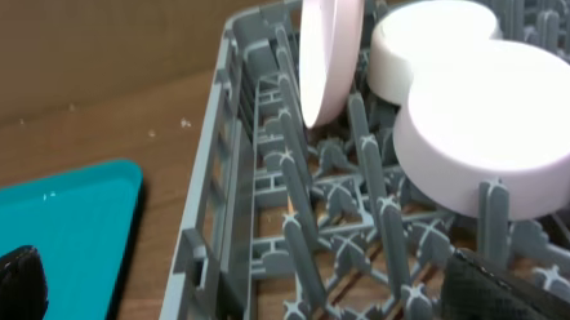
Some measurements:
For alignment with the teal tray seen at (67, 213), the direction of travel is left.
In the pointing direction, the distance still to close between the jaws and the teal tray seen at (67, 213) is two hundred ninety-one millimetres.
